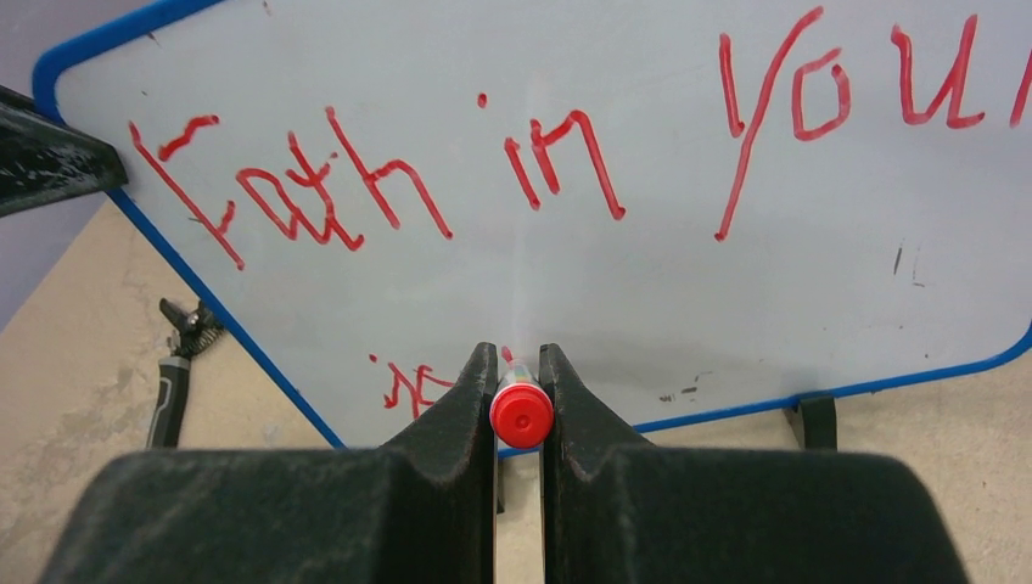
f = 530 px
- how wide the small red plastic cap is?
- 11mm
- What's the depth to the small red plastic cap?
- 92mm
